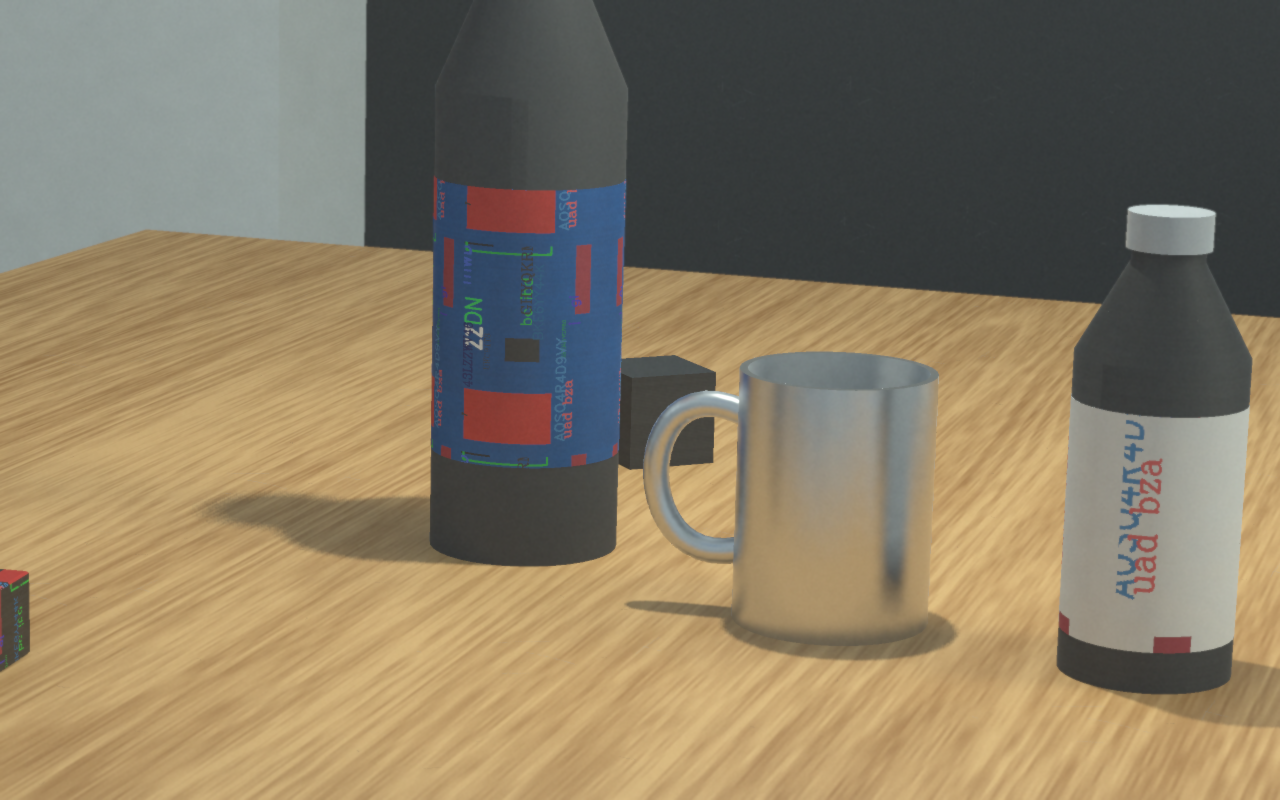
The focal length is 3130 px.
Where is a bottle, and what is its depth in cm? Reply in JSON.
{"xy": [1156, 470], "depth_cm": 107.4}
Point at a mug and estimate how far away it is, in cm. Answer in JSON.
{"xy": [818, 495], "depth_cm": 112.9}
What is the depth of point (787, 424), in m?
1.13
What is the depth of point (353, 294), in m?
1.83
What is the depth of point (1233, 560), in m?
1.10
